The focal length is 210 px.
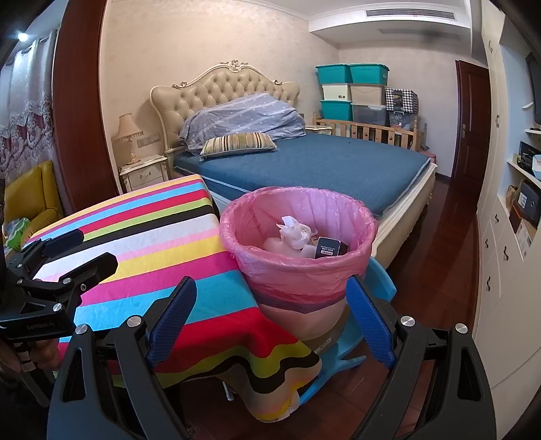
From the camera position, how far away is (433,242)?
1367 millimetres

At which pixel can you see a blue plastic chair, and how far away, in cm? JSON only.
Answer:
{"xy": [382, 281], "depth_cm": 44.2}

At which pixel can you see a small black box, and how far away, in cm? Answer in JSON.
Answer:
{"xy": [327, 249], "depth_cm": 31.9}

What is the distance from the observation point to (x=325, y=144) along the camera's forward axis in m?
1.662

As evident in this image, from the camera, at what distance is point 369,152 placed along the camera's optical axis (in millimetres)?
1364

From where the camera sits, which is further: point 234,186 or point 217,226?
point 234,186

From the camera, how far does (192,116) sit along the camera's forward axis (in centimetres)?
161.2

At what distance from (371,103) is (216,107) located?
7.074ft

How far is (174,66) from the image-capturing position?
62.36 inches

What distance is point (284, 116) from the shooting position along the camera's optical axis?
194.3 cm

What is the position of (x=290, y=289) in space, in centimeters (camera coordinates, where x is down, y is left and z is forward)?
(7.9, -2.1, 23.7)

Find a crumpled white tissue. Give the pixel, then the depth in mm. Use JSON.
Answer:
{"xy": [294, 232], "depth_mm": 356}

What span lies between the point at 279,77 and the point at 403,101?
1758 millimetres

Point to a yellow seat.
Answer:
(30, 196)

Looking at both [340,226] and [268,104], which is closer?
[340,226]

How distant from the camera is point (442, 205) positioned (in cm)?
189.2

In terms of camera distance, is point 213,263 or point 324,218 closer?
point 213,263

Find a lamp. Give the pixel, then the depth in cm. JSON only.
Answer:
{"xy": [129, 128], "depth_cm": 144.4}

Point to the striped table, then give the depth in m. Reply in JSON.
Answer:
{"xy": [152, 244], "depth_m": 0.310}

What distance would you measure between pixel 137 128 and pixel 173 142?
44.5 cm

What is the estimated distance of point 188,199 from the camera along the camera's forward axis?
46.2 centimetres

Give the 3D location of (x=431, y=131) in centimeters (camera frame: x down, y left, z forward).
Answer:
(-149.2, -261.0, 241.9)

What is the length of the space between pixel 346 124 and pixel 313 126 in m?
0.518
